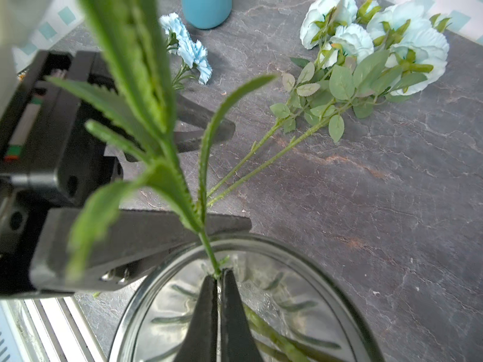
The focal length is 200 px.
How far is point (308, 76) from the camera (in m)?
0.30
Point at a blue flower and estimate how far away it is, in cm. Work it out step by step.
Position in the image: (192, 52)
Edge pixels: (187, 65), (207, 51)
Apparent size = sqrt((207 - 187)**2 + (65 - 51)**2) = 24 px
True size ~ 3.8 cm
Depth = focal length * true size / apparent size = 200 * 3.8 / 24 = 31.7 cm
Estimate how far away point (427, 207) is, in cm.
27.1
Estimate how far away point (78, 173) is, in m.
0.09
